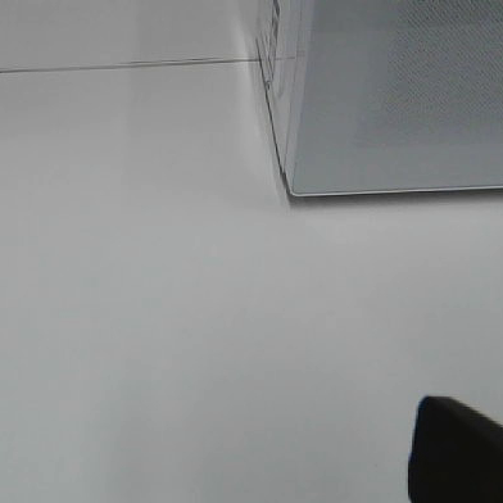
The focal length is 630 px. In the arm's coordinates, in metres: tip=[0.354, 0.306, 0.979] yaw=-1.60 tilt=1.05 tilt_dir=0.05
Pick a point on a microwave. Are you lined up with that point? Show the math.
Microwave: pixel (397, 95)
Going straight down, the gripper lands: below the image
Offset right in the image ≈ 0.145 m
Offset up in the image ≈ 0.316 m
Image right, in the arm's axes = (cos(yaw), sin(yaw)) = (cos(-1.60), sin(-1.60)) = (-0.029, -1.000)
Image up, in the arm's axes = (-sin(yaw), cos(yaw)) = (1.000, -0.029)
Move = offset right × image right + offset up × image up = 0.145 × (-0.029, -1.000) + 0.316 × (1.000, -0.029) = (0.312, -0.154) m
Target = tip + move = (0.354, 0.306) + (0.312, -0.154) = (0.666, 0.152) m
Distance to move = √(0.312² + (-0.154)²) = 0.348 m
Lined up (within 0.02 m)? 0.348 ≥ 0.02, so no
